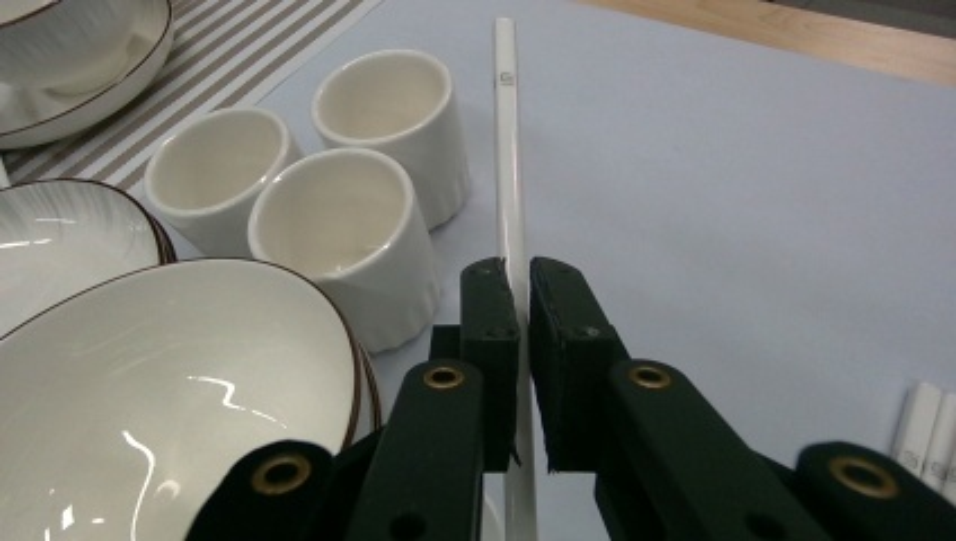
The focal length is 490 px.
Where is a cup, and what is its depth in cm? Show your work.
Location: (384, 104)
Edges: (339, 68), (467, 171)
Apparent size = √((467 − 339)² + (171 − 68)²) = 164 px
Actual size ≈ 7.6 cm
Distance = focal length × actual size ÷ apparent size = 490 × 7.6 ÷ 164 = 22.7 cm
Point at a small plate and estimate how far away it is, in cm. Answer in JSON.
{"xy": [84, 109], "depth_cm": 30.3}
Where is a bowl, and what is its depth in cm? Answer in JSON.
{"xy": [64, 39], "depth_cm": 29.9}
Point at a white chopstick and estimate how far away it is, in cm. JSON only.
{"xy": [519, 479], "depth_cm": 8.7}
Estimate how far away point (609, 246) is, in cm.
23.9
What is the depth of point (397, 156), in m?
0.204
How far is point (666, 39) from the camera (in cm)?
31.8
